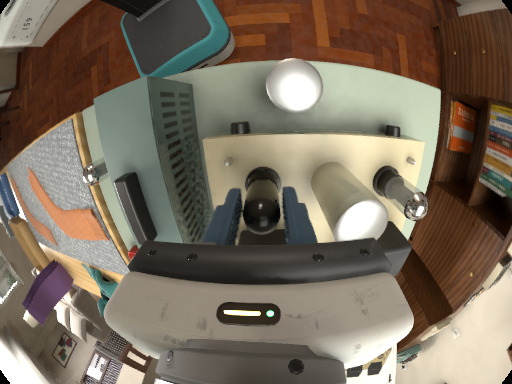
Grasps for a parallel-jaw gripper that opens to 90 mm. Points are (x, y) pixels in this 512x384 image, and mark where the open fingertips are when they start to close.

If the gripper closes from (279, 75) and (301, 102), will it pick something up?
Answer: No

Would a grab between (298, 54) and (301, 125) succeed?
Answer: Yes

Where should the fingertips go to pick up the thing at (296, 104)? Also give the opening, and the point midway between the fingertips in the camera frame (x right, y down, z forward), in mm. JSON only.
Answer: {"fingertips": [[268, 60], [311, 117]], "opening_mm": 66, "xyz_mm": [31, -92, 148]}

